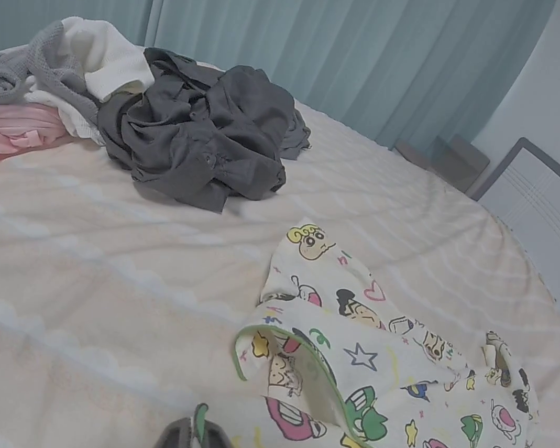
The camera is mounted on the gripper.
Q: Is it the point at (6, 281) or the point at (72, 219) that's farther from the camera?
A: The point at (72, 219) lies farther out.
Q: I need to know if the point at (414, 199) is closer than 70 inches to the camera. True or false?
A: True.
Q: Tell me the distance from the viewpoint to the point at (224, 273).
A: Around 9.0 inches.
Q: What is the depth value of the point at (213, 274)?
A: Somewhere near 8.7 inches.
